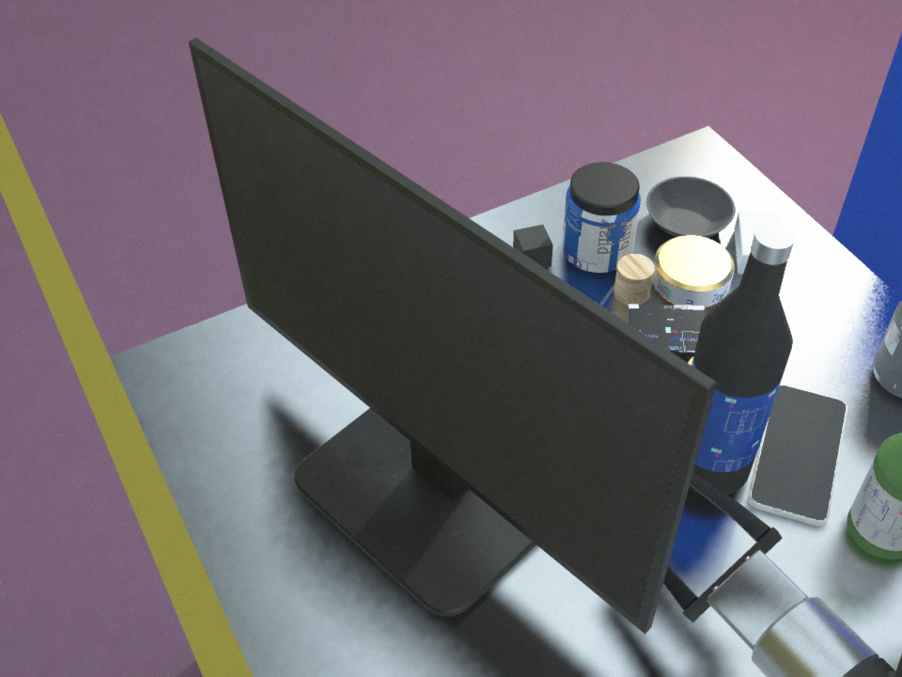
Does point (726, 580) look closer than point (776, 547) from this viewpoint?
Yes

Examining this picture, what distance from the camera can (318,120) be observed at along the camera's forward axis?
803mm

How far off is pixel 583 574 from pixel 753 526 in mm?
139

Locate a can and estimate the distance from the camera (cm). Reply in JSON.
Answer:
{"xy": [692, 271], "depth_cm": 118.3}

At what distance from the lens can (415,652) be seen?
0.941m

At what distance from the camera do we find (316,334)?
101.5cm

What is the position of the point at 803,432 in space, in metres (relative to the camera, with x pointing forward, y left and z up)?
(1.075, -0.343, -0.092)

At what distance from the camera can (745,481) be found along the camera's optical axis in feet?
3.430

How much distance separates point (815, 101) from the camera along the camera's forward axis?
2573 mm

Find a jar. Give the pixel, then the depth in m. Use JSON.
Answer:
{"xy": [600, 216], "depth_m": 1.168}

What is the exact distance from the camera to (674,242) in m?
1.213

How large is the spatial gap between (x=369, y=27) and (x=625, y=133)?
73.8 centimetres

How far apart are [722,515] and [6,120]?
211.3 centimetres

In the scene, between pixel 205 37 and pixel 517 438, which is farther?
pixel 205 37

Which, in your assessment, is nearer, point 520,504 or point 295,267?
point 520,504

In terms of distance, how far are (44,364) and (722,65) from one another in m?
1.690

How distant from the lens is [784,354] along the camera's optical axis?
90.3 centimetres

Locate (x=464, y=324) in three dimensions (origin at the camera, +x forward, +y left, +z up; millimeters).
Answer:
(802, -10, 10)

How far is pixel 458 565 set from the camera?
983 mm
